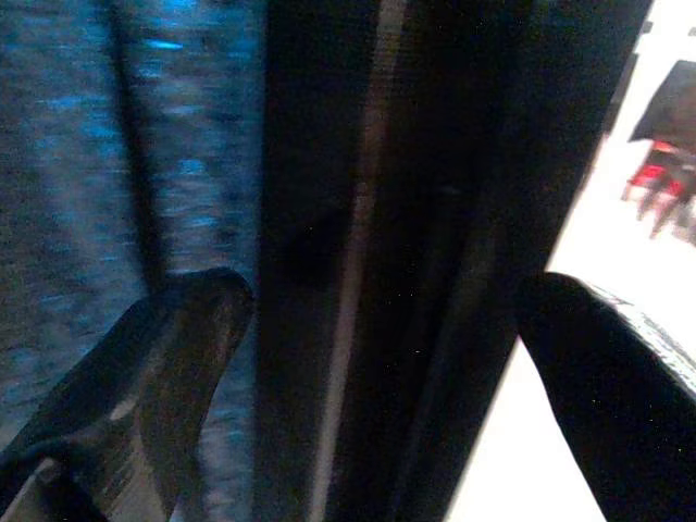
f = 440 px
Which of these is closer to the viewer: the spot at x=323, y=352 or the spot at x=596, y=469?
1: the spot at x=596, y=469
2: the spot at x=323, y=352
1
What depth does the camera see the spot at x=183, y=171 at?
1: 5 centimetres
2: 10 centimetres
2
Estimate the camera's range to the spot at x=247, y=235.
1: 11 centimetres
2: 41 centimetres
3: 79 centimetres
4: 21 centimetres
1
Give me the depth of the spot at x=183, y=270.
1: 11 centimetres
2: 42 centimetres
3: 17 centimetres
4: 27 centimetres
1
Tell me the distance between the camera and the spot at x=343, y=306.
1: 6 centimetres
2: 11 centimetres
2
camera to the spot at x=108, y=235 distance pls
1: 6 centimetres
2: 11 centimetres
2
